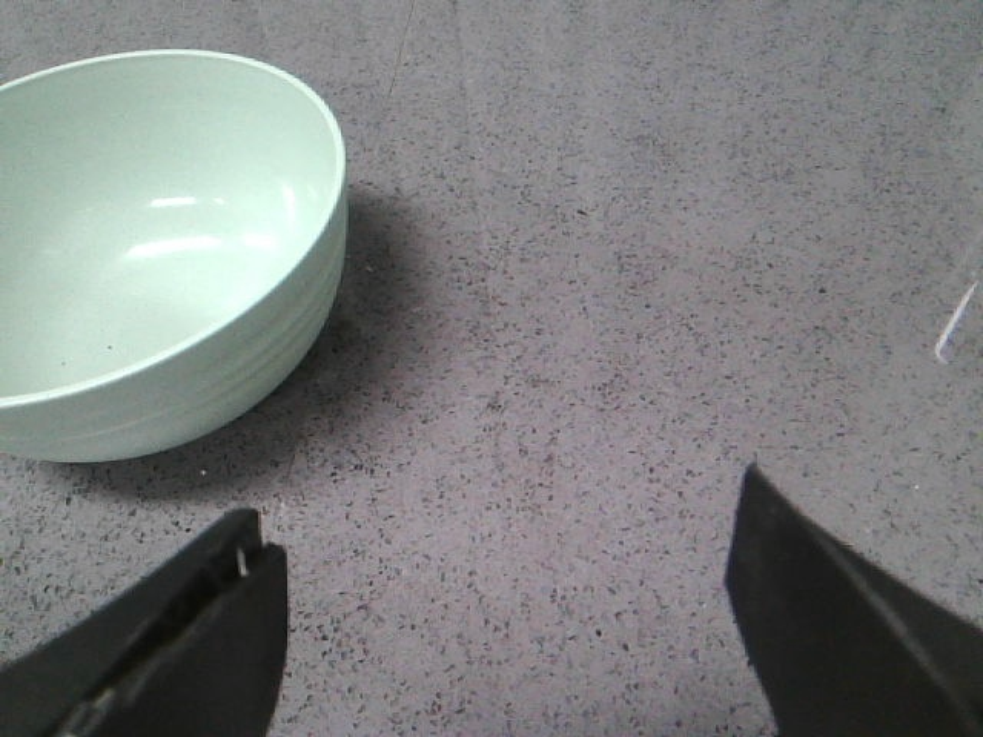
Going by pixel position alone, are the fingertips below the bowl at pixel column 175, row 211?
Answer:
Yes.
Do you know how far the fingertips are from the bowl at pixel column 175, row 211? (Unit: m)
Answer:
0.323 metres.
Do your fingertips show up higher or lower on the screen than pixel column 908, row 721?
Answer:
Higher.
